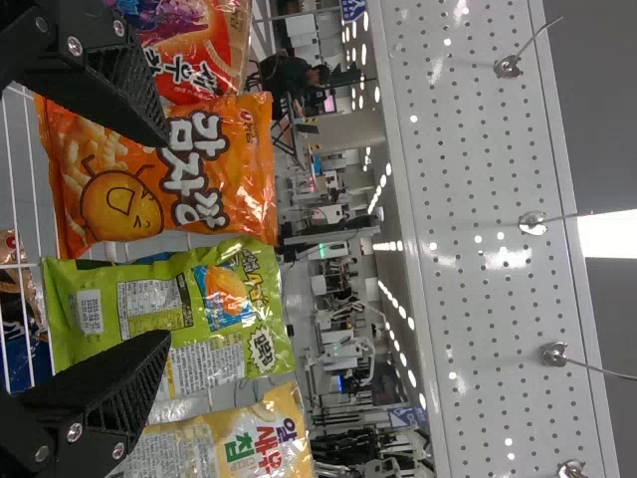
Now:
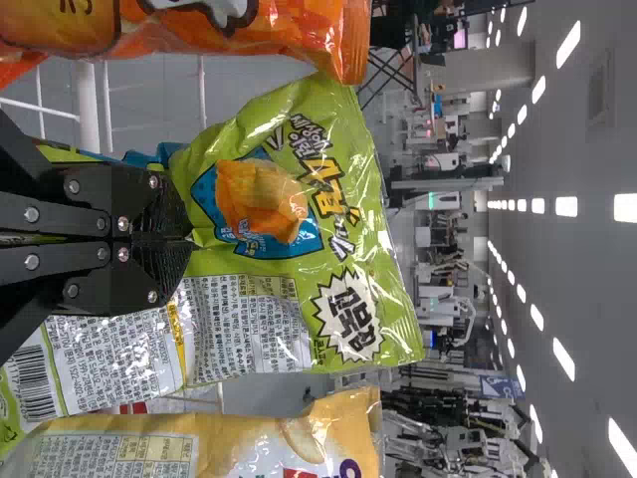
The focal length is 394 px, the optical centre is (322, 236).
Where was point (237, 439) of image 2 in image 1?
[230, 420]
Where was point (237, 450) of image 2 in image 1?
[231, 424]
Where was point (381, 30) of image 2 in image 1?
hidden
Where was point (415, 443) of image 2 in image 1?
out of view
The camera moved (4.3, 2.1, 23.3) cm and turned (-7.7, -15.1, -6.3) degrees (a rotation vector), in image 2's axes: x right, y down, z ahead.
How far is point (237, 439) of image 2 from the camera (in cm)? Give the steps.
In image 1: (230, 420)
Lens distortion: small
With the camera's turn undone = (230, 420) rotated by (7.7, 15.1, 6.3) degrees = (322, 350)
Shift in y = 350 - 439 = -89 px
Pixels from centre = 350 - 236 = 114 px
Depth = (focal length · move down - pixels from centre · move ahead) / shift = (394 · 2.1 - 114 · 23.3) / (-89) = (827.4 - 2656.2) / (-89) = -1828.8 / (-89) = 20.5 cm
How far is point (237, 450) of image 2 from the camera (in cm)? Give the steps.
In image 1: (231, 424)
Lens distortion: small
With the camera's turn undone = (231, 424) rotated by (7.7, 15.1, 6.3) degrees = (323, 353)
Shift in y = 353 - 450 = -97 px
Pixels from centre = 353 - 236 = 117 px
Depth = (focal length · move down - pixels from centre · move ahead) / shift = (394 · 2.1 - 117 · 23.3) / (-97) = (827.4 - 2726.1) / (-97) = -1898.7 / (-97) = 19.6 cm
